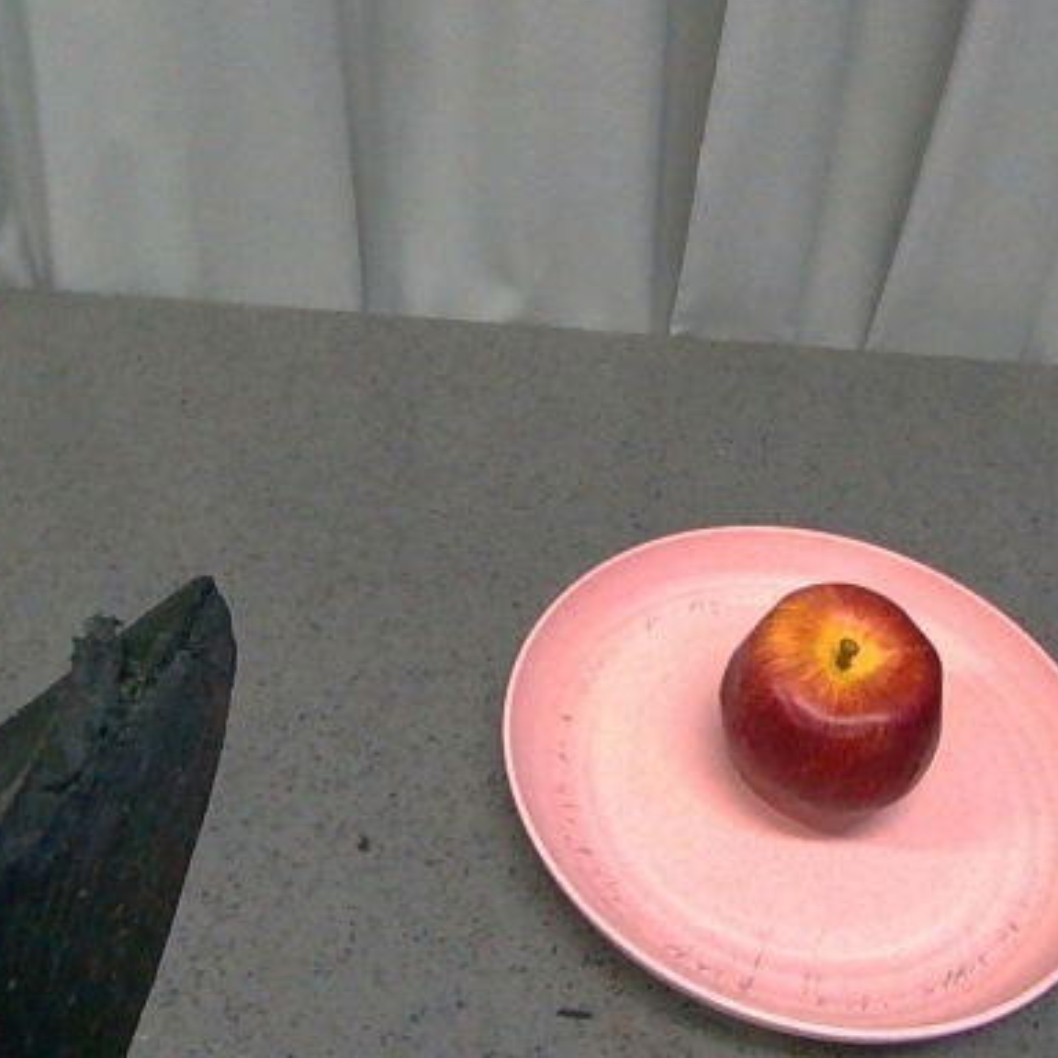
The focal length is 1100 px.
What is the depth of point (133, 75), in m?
0.648
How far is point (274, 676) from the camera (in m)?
0.459
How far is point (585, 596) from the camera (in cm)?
46.7
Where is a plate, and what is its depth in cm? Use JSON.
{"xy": [924, 921], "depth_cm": 37.6}
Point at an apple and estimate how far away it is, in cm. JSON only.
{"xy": [833, 684], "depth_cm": 37.2}
